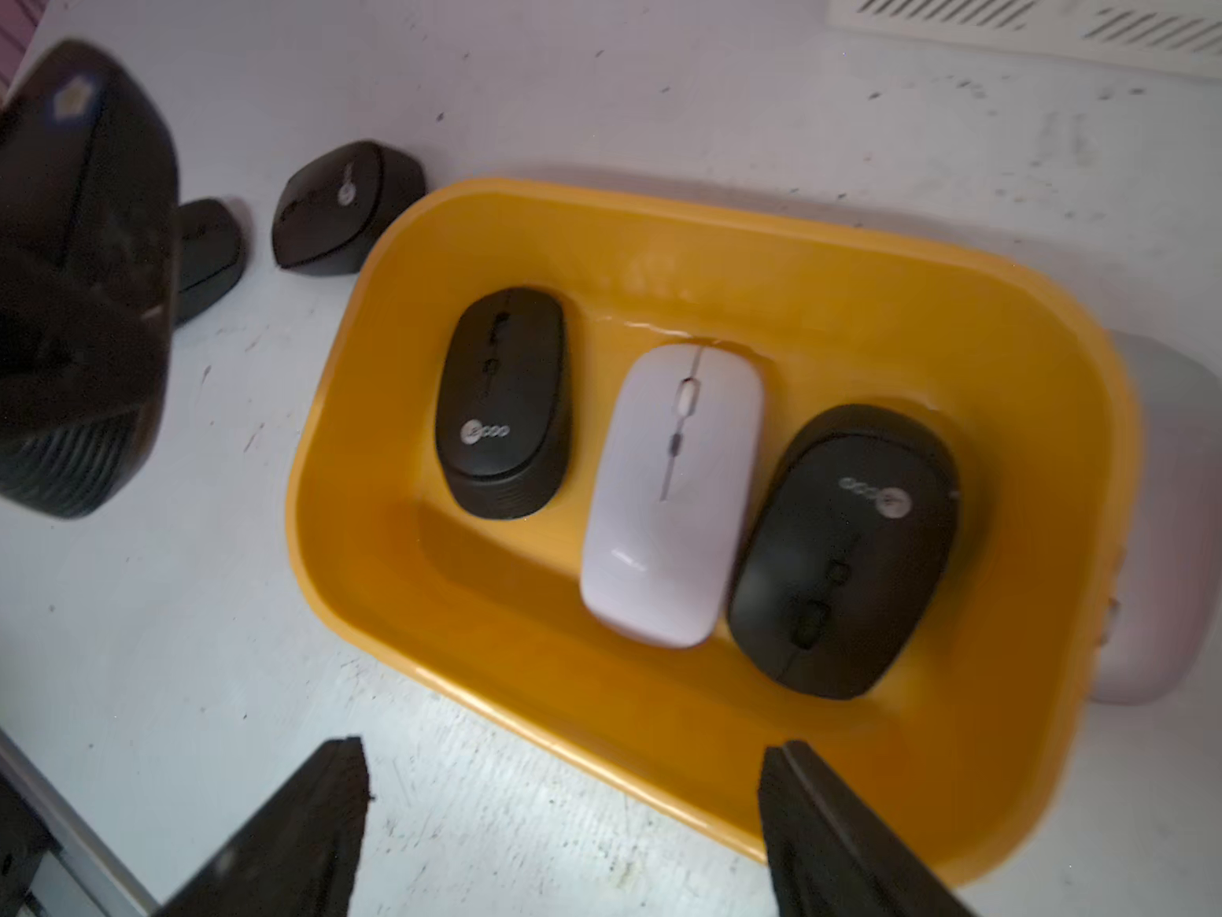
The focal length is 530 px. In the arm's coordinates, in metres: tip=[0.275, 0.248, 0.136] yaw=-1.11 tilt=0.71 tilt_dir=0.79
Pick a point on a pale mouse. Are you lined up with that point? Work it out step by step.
Pale mouse: at (1167, 522)
Going straight down, the gripper lands at: (656, 675)
Error right in the image ~ 0.171 m
Error up in the image ~ 0.052 m
Image right, in the arm's axes = (cos(yaw), sin(yaw)) = (cos(-1.11), sin(-1.11)) = (0.445, -0.896)
Image up, in the arm's axes = (-sin(yaw), cos(yaw)) = (0.896, 0.445)
Move = error right * image right + error up * image up = 0.171 * (0.445, -0.896) + 0.052 * (0.896, 0.445) = (0.123, -0.130) m
Target = tip + move = (0.275, 0.248) + (0.123, -0.130) = (0.398, 0.118) m
Length of the move = sqrt(0.123**2 + (-0.130)**2) = 0.179 m
Lined up (within 0.02 m)? 0.179 >= 0.02, so no
